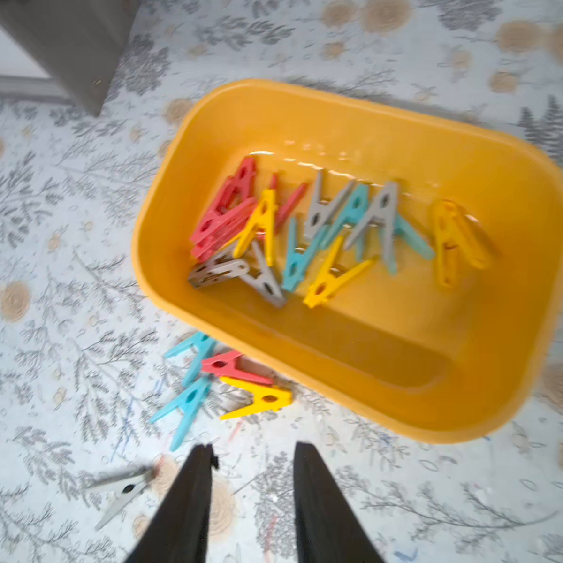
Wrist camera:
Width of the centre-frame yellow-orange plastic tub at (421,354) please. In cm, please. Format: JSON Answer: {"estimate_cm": 16.5}
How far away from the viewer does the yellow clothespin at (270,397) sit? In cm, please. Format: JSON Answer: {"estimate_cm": 23.8}
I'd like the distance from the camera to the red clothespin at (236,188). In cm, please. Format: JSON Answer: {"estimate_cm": 27.3}
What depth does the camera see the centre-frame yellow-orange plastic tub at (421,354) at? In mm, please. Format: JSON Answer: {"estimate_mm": 222}
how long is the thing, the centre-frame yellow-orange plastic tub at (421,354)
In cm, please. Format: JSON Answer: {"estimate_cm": 24.6}
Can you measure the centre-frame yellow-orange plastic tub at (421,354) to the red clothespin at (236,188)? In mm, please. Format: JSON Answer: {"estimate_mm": 188}
